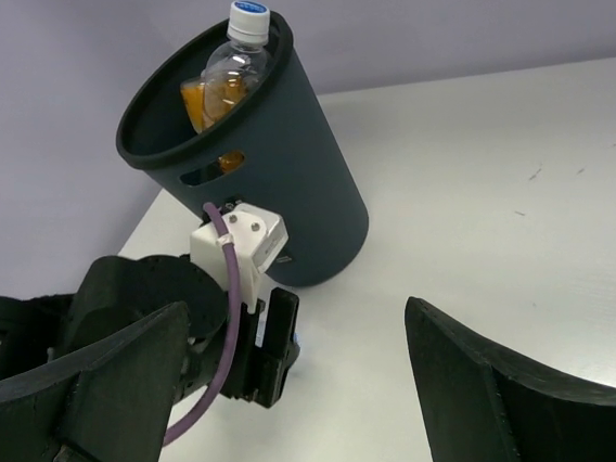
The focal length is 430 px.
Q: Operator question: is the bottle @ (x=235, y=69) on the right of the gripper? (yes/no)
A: no
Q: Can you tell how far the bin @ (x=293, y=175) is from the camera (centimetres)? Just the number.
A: 39.5
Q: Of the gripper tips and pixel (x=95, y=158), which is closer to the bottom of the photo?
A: the gripper tips
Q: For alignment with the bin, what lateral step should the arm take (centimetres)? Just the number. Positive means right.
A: -1.0
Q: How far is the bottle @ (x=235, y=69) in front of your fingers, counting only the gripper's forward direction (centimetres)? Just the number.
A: 26.1
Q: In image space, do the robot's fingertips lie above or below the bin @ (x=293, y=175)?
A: below
